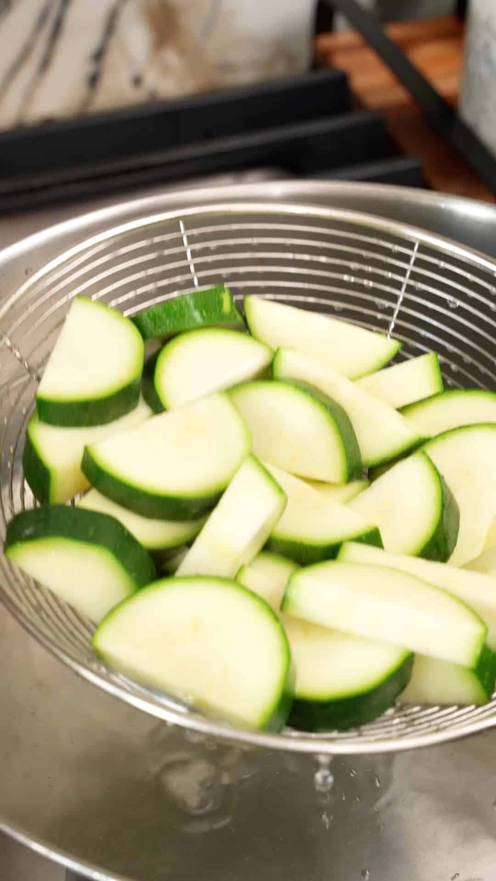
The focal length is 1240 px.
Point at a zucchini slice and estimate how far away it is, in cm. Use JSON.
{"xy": [204, 649], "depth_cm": 29.6}
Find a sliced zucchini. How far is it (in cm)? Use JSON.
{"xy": [386, 609], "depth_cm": 29.8}
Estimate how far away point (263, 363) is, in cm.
37.2
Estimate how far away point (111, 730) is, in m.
0.357
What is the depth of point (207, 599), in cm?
30.2
